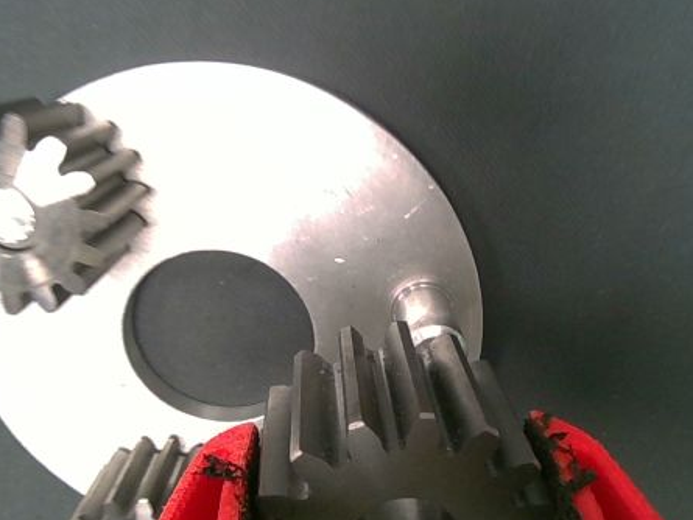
camera distance: point (516, 52) less than point (298, 410)?
(1) Yes
(2) No

2

How much deeper does point (151, 153) sit in the image than point (242, 438)?
(1) 7 in
(2) 5 in
(3) 2 in
(4) 3 in

3

Can you tell how far point (337, 69) is from the camera?
(1) 1 in
(2) 3 in
(3) 12 in
(4) 6 in

4

Say which is nearer to the lens: point (429, 80) or point (401, 357).
(1) point (401, 357)
(2) point (429, 80)

1

From point (429, 80), how far is point (298, 410)?
(1) 4 in
(2) 2 in

1

Next, the distance between point (401, 357) and point (242, 438). Give it in inches.

1 in

Estimate the distance that separates point (151, 153) and point (337, 69).
(1) 4 in
(2) 3 in
(3) 2 in

3

